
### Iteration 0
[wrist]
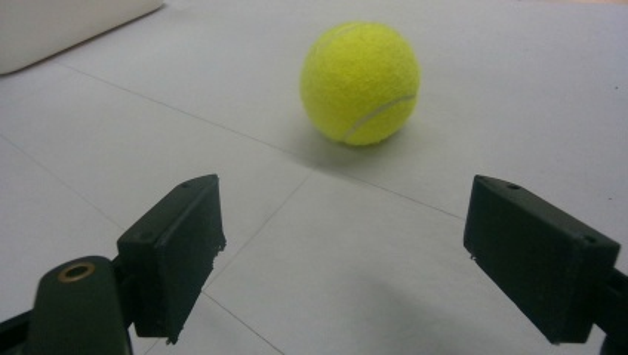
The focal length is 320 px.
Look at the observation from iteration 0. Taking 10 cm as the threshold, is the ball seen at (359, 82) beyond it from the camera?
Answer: Yes

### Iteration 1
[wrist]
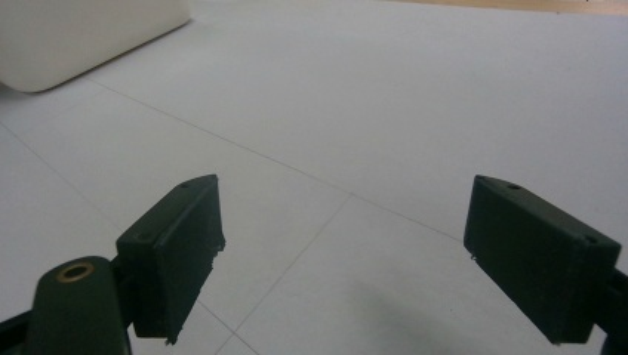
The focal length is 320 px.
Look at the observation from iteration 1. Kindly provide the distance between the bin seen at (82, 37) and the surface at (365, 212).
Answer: 36.2 cm
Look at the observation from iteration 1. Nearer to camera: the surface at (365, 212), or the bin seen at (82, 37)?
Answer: The surface at (365, 212)
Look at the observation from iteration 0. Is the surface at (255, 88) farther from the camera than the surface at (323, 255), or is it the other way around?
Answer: The surface at (255, 88)
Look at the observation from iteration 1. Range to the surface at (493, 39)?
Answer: 29.6 cm
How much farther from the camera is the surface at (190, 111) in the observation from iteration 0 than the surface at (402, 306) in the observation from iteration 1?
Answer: 11.3 cm
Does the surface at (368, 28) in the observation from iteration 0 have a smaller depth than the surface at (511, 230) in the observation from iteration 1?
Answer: No
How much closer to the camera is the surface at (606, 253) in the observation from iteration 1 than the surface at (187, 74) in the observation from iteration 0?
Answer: 23.1 cm
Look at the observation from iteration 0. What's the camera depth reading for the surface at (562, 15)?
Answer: 29.5 cm
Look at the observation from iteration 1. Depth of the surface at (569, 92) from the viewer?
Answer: 22.3 cm
